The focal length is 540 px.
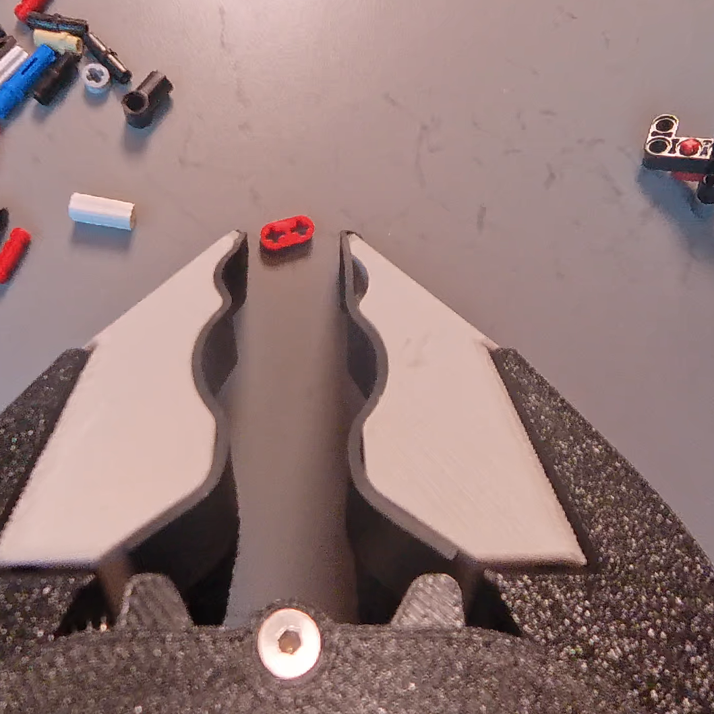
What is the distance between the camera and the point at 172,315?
0.101 metres

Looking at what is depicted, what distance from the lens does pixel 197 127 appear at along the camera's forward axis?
0.148 m

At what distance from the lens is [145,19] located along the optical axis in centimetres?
14.7

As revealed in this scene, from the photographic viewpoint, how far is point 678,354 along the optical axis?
0.177m

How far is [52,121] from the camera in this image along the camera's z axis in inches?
5.48

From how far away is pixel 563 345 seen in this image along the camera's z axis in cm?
16.9

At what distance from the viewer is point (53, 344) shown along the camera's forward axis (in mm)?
136

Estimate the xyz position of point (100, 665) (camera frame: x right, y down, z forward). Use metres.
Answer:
(-0.024, 0.028, 0.052)

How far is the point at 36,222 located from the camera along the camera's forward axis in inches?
5.39

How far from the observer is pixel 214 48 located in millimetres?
151

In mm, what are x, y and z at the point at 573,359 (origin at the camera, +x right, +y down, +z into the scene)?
(63, -1, 169)

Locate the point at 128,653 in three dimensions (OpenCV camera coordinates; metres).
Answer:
(-0.022, 0.027, 0.053)
